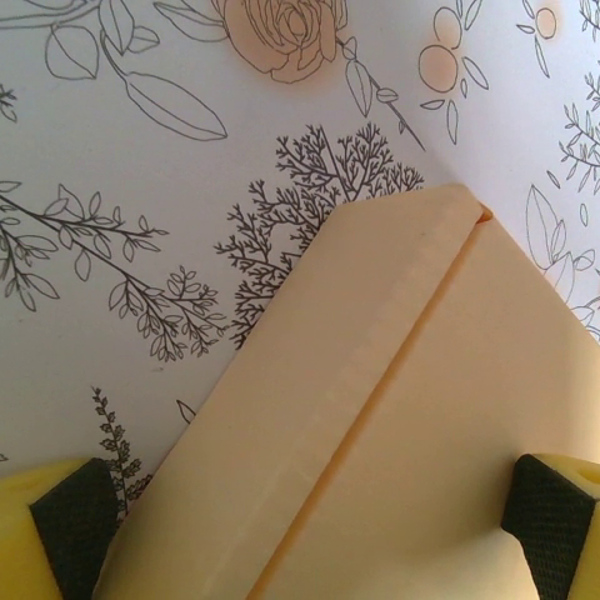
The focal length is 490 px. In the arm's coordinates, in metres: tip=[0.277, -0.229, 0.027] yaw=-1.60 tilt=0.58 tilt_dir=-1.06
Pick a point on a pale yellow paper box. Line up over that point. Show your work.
Pale yellow paper box: pixel (340, 469)
Spot straight below the gripper: (308, 478)
Gap right in the picture ≈ -0.004 m
Gap up in the picture ≈ 0.012 m
Picture right, in the arm's axes = (cos(yaw), sin(yaw)) = (cos(-1.60), sin(-1.60)) = (-0.029, -1.000)
Picture up, in the arm's axes = (-sin(yaw), cos(yaw)) = (1.000, -0.029)
Move = gap right × picture right + gap up × picture up = -0.004 × (-0.029, -1.000) + 0.012 × (1.000, -0.029) = (0.012, 0.004) m
Goal = tip + move = (0.277, -0.229) + (0.012, 0.004) = (0.289, -0.225) m
Length of the move = √(0.012² + 0.004²) = 0.013 m
Lined up before the move (within 0.02 m)? 0.013 < 0.02, so yes
